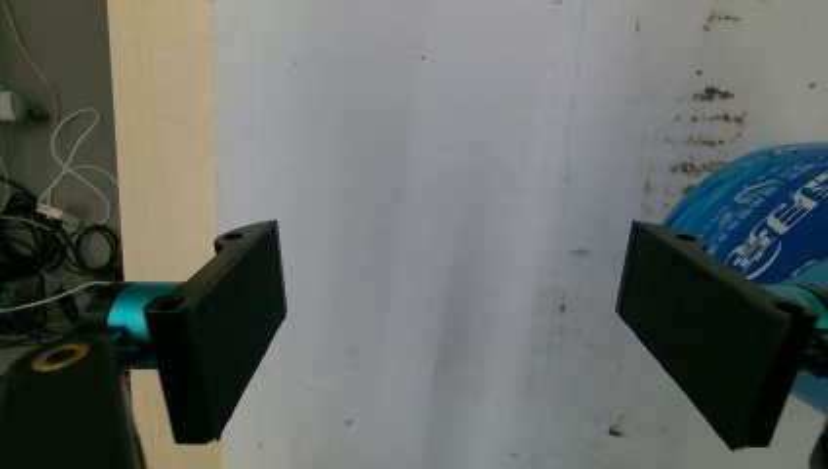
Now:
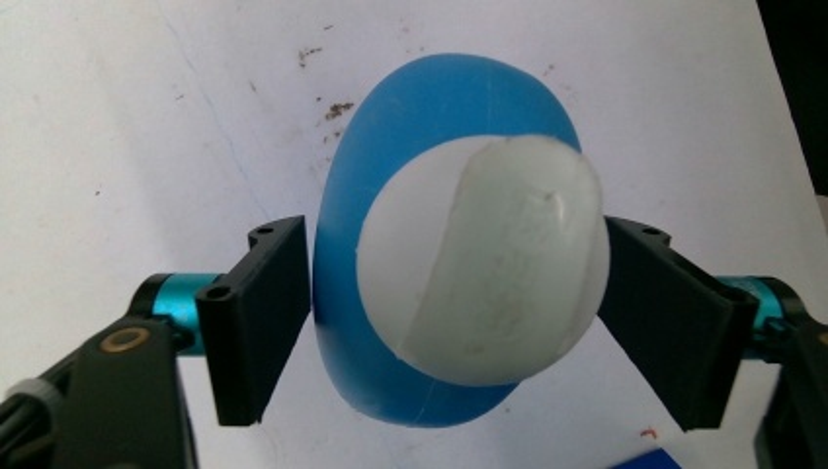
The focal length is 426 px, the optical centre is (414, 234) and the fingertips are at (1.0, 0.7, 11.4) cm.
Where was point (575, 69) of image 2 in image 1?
out of view
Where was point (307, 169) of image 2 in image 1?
[639, 138]
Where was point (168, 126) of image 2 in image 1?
[528, 26]
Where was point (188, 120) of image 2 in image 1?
[550, 28]
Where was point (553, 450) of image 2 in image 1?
out of view
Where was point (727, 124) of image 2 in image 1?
out of view
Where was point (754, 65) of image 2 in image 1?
out of view
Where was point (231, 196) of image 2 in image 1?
[545, 125]
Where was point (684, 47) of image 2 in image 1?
out of view
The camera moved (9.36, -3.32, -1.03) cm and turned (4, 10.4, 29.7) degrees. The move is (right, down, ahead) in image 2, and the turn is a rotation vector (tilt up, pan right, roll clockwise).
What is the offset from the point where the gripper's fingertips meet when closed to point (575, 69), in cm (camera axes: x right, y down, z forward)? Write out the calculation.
Match in image 1: out of view, so can't triangulate
Estimated depth ≈ 22.7 cm
Right of the camera = (x - centre x) * depth / focal length = (575 - 414) * 22.7 / 426 = 8.6 cm
Down from the camera = (y - centre y) * depth / focal length = (69 - 234) * 22.7 / 426 = -8.8 cm
Offset = (right, down, depth) - fingertips = (8.6, -8.8, 22.7) - (1.0, 0.7, 11.4) = (7.6, -9.5, 11.3) cm
Would closing now pinch that exact spot? no
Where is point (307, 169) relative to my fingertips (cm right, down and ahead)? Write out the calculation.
Match in image 1: (639, 138)
Lens distortion: small
Without the rotation = (639, 138) rotated by (-4, -10.4, -29.7) degrees = (486, 101)
Disparity in x = 486 - 307 = 179 px
Pixels from centre = 486 - 414 = 72 px
Depth = (focal length * move right - pixels from centre * move ahead) / disparity = (426 * 9.36 - 72 * (-1.03)) / 179 = (3987.36 - (-74.16)) / 179 = 4061.52 / 179 = 22.7 cm
Right of the camera = (x - centre x) * depth / focal length = (307 - 414) * 22.7 / 426 = -5.7 cm
Down from the camera = (y - centre y) * depth / focal length = (169 - 234) * 22.7 / 426 = -3.5 cm
Offset = (right, down, depth) - fingertips = (-5.7, -3.5, 22.7) - (1.0, 0.7, 11.4) = (-6.7, -4.2, 11.3) cm
Would closing now pinch that exact spot? no
